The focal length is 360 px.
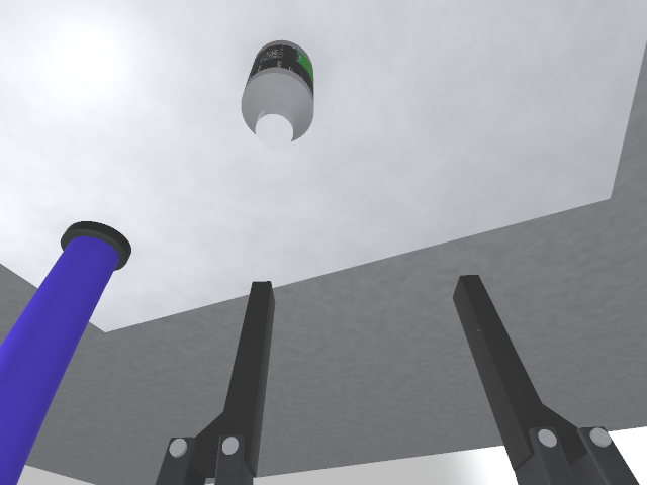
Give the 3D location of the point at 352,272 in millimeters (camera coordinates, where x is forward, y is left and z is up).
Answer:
(1792, -144, -149)

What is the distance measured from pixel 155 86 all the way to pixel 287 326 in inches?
73.32

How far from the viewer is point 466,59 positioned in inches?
14.63

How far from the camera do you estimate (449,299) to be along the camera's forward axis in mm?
1970

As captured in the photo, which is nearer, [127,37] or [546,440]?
[546,440]

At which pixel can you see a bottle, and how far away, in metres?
[279, 94], 0.288 metres

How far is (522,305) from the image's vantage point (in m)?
2.03

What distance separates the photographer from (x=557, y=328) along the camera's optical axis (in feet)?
7.24

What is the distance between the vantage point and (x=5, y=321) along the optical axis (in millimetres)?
2020

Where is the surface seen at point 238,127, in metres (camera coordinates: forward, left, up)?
(0.418, 0.100, 0.134)

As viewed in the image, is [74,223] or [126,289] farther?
[126,289]

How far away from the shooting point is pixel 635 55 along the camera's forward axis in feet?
1.22

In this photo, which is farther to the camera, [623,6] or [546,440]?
[623,6]

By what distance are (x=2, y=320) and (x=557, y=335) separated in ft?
10.79

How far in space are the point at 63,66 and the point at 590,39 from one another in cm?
53.6

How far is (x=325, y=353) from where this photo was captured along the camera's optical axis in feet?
7.71

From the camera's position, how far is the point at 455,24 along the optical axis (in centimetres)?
34.9

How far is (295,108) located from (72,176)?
1.120ft
